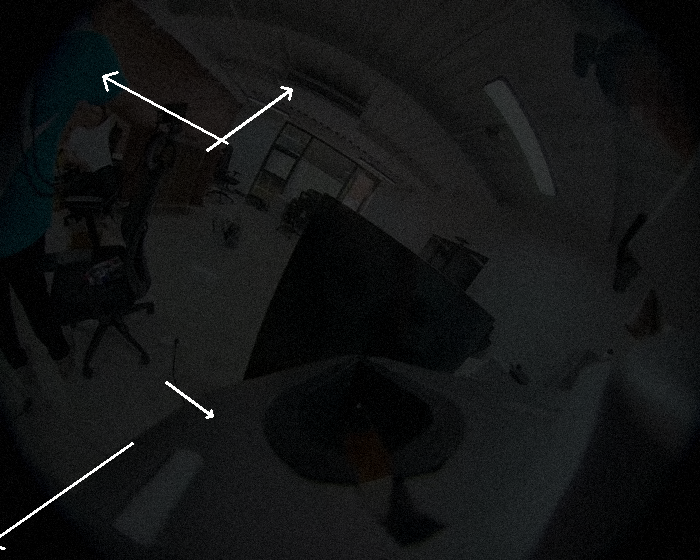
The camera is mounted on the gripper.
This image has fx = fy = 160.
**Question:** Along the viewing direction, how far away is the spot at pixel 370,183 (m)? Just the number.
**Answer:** 5.00

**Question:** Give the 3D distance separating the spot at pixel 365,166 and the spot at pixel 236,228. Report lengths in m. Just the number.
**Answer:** 4.33

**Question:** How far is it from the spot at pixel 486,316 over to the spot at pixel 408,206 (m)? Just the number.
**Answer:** 4.76

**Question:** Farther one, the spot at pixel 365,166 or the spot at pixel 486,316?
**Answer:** spot at pixel 365,166

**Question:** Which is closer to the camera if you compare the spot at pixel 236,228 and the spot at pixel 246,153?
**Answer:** spot at pixel 236,228

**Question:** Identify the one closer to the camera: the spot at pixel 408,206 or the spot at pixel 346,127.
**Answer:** spot at pixel 346,127

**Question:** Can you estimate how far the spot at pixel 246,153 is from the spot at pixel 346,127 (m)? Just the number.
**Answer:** 2.95

